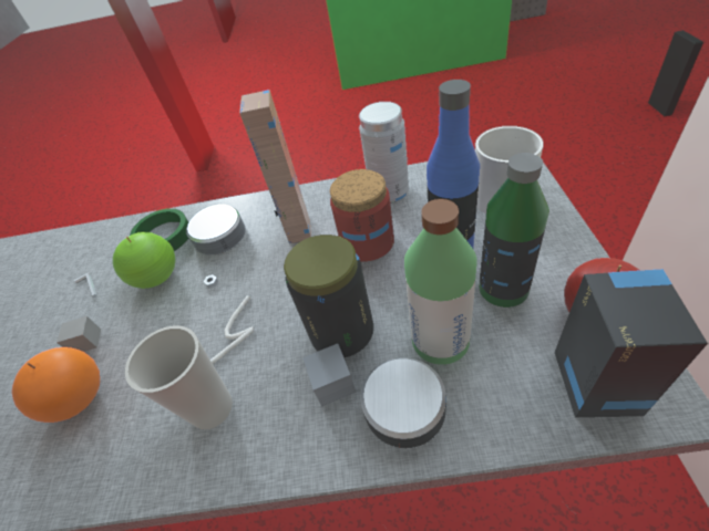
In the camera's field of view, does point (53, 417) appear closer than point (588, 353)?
No

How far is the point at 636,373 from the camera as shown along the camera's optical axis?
33.9 cm

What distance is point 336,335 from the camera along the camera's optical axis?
1.480 feet

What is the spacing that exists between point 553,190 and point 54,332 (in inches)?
29.55

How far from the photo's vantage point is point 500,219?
0.416m

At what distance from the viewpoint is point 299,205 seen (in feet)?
1.928

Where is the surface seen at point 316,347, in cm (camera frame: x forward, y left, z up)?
(49.0, 4.5, -9.7)

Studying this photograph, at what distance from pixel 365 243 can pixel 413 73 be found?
2023mm

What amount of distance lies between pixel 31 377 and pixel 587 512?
0.998m

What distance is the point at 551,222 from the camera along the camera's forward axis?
58.5cm

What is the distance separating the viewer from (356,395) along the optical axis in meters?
0.459

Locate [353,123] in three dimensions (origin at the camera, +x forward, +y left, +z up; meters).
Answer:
(2.054, 0.003, 0.698)

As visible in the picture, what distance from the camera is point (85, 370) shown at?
1.561ft

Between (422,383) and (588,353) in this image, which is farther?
(422,383)

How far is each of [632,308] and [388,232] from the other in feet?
0.989

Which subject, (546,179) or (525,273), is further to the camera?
(546,179)

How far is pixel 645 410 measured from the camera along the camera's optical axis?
390 mm
